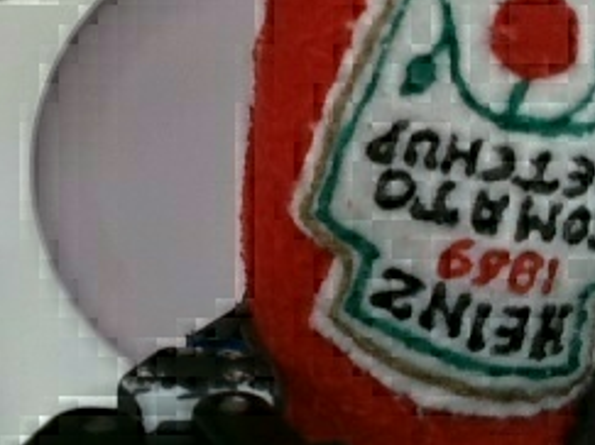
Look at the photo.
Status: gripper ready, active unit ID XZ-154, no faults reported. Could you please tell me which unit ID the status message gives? The active unit ID is XZ-154.
Measure the straight-line distance from the surface at x=150, y=265 to the ketchup label at pixel x=483, y=152. 30.8cm
Depth estimate for the ketchup label at pixel x=483, y=152, please. 11.3cm
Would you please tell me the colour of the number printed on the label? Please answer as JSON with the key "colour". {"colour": "red"}
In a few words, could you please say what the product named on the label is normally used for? Adding flavour to food
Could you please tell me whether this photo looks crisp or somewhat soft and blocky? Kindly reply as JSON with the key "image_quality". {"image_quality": "somewhat soft and blocky"}
